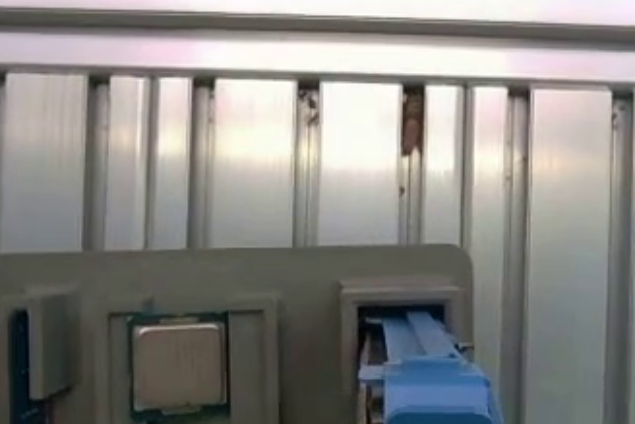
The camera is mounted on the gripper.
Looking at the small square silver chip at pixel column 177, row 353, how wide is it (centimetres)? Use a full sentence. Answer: The breadth of the small square silver chip at pixel column 177, row 353 is about 3.1 cm.
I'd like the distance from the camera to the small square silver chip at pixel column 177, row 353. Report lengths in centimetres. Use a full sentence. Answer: Relative to the camera, the small square silver chip at pixel column 177, row 353 sits at a depth of 27.2 cm.
